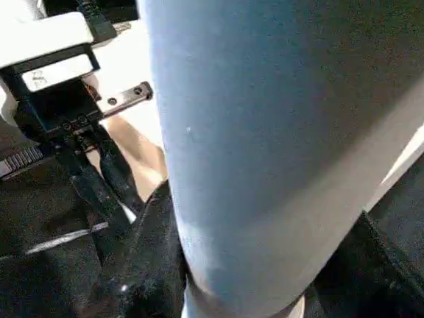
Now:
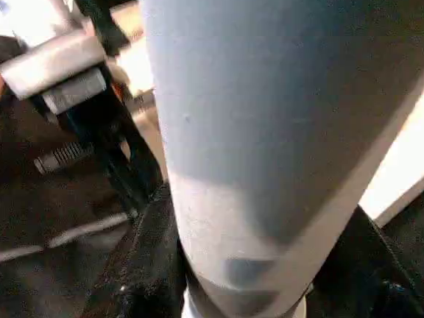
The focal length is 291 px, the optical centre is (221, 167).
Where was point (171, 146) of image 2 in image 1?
moved
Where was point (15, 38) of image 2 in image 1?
out of view
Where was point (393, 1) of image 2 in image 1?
on the gripper
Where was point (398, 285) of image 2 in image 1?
on the gripper
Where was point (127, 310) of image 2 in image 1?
on the gripper
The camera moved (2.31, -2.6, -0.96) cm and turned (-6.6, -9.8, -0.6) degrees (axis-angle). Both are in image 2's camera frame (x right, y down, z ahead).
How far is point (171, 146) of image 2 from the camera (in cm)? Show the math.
Same point in image 1: it moved, so can't triangulate
Depth ≈ 5.7 cm
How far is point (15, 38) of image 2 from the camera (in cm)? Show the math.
Same point in image 1: out of view, so can't triangulate
Depth ≈ 21.9 cm
